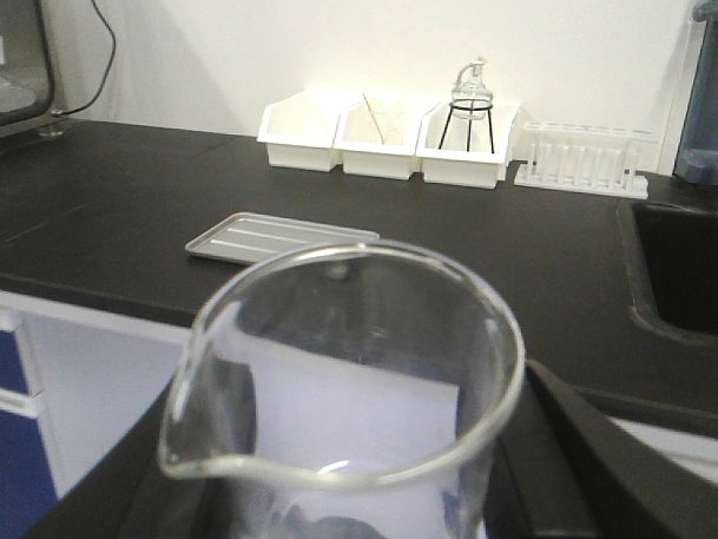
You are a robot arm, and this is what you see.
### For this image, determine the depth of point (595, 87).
Roughly 112.6 centimeters.

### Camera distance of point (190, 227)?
About 89.1 centimeters from the camera.

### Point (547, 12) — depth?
It's about 109.6 centimeters away.

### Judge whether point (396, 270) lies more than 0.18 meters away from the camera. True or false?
False

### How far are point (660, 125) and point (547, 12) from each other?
Somewhere around 30.6 centimeters.

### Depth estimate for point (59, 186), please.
The depth is 106.7 centimeters.

